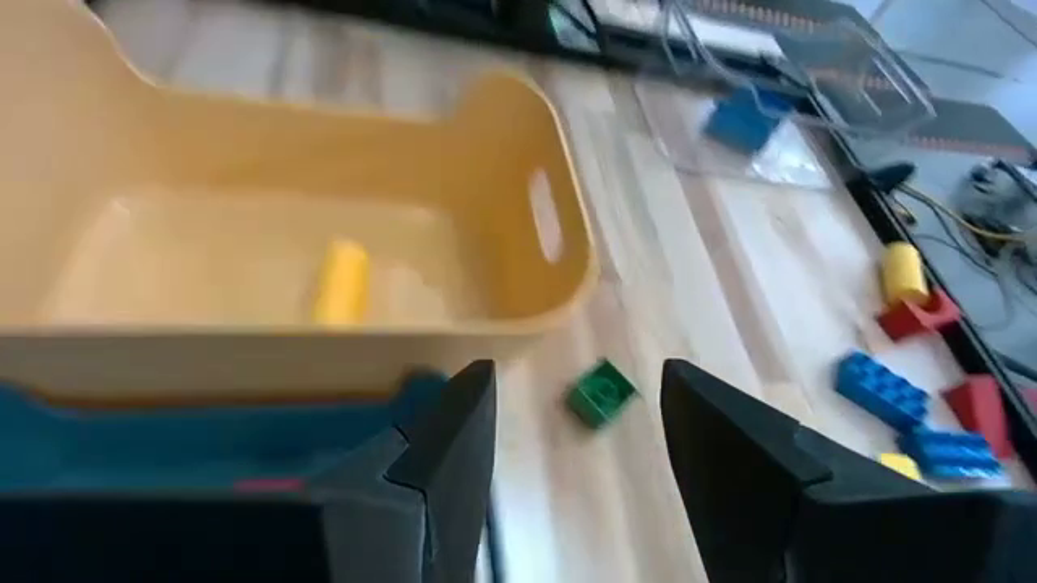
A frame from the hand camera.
What distance is the green block from the camera at? In inches, please. Just the number.
Answer:
12.8
Could you tell me the width of the green block? In inches, please. Just the number.
Answer:
1.5
